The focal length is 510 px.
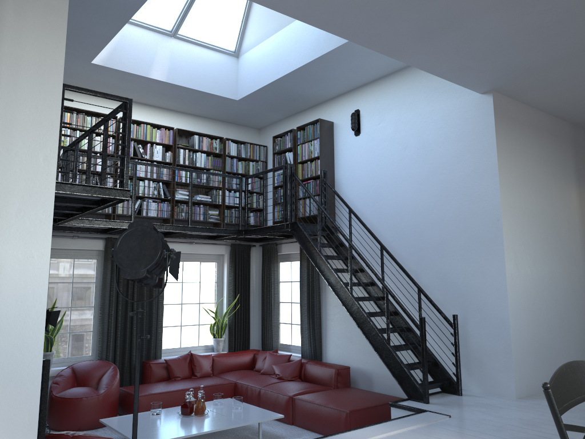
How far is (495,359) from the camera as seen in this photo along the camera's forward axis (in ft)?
17.6

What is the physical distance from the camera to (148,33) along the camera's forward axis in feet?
23.3

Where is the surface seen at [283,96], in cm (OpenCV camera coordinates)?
(-14, -157, 774)

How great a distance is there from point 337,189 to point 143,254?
15.6 ft

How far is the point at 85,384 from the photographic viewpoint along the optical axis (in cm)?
645

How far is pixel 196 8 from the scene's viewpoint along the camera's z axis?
7.10m

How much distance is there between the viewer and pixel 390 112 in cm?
688

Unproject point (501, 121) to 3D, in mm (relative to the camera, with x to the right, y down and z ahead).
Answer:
(2377, -882, 5747)

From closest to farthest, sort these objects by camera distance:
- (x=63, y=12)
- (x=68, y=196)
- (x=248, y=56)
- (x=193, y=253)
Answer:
1. (x=63, y=12)
2. (x=68, y=196)
3. (x=248, y=56)
4. (x=193, y=253)

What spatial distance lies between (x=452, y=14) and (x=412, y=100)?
2.52 m

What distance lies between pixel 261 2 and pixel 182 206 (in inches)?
180

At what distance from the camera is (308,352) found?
7.60 meters

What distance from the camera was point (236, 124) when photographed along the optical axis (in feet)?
29.8

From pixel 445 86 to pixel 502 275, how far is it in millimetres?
2379

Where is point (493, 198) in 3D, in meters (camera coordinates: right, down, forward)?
(2.21, -0.01, 5.56)

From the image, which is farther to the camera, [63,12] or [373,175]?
[373,175]

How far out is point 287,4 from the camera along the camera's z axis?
393 cm

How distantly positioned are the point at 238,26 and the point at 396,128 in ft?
9.35

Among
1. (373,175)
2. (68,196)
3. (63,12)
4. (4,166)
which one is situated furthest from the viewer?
(373,175)

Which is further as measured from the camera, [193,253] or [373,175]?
[193,253]

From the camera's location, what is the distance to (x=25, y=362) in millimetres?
2493

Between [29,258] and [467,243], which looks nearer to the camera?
[29,258]

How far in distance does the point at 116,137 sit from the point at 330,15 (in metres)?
4.52
